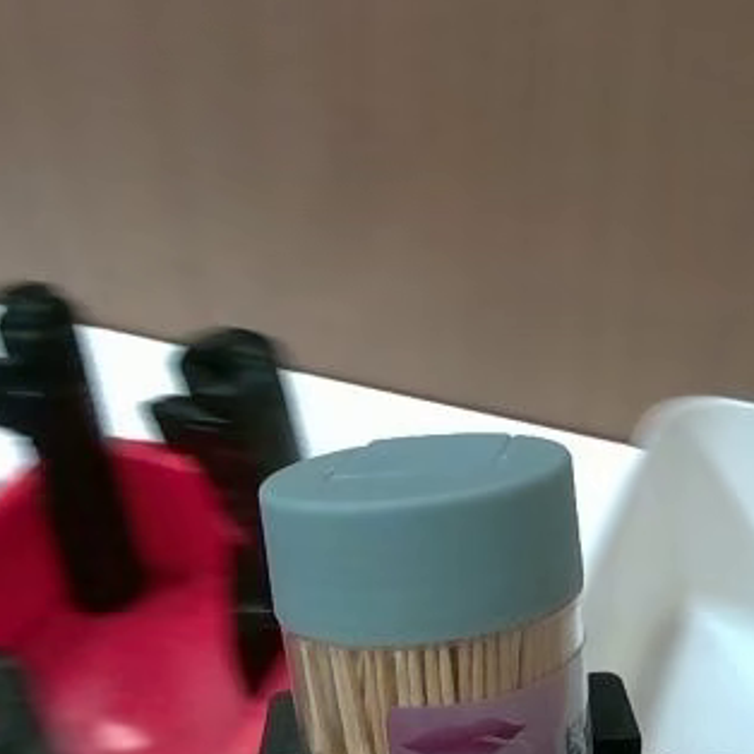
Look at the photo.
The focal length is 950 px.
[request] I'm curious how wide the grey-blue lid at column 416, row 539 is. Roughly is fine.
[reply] 42mm
